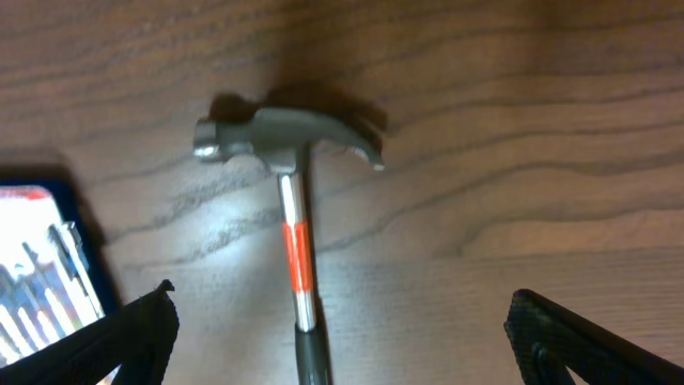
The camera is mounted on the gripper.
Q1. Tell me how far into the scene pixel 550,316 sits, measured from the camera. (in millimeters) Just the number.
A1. 76

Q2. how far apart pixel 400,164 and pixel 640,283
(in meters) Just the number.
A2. 0.132

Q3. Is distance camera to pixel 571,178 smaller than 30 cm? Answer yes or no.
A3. Yes.

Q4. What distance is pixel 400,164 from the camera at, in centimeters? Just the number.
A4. 13.8

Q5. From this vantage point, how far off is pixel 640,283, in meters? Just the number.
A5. 0.162

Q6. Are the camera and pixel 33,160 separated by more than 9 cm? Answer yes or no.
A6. Yes.

